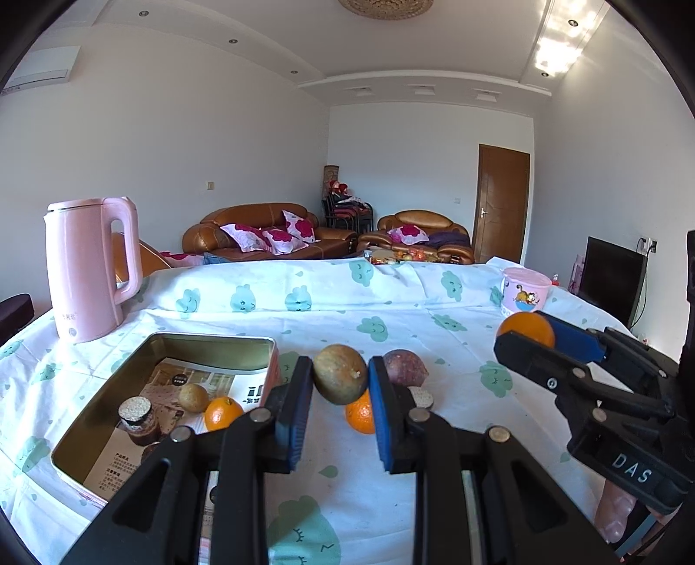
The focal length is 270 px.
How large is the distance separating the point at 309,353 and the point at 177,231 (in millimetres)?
2474

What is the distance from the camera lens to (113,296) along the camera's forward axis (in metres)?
0.313

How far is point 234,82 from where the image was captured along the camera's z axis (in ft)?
7.057

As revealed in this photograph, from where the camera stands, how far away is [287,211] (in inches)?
124.22

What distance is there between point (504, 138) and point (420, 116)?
4.730 ft

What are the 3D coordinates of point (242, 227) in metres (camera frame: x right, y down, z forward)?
(-0.882, -0.638, 2.237)

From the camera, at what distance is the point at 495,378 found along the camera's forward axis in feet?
0.867

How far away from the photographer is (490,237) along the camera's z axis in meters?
3.695

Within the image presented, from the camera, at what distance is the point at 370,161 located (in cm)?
406.2

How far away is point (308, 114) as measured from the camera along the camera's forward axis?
11.542 feet

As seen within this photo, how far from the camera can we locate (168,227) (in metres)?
2.038

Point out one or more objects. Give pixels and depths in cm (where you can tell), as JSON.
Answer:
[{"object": "brownish fruit", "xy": [340, 379], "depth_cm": 10.6}, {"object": "tin", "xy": [108, 417]}, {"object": "cloth", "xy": [325, 442], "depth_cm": 19.2}]

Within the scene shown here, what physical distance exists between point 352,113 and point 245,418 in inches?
198.76

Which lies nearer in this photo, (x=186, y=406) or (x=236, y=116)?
(x=186, y=406)

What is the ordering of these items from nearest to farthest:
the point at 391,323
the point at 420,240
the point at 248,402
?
the point at 248,402
the point at 391,323
the point at 420,240

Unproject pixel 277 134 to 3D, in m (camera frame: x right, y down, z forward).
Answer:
(-0.851, -2.232, 3.068)

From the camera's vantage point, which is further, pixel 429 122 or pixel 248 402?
pixel 429 122

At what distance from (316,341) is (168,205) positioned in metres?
2.433
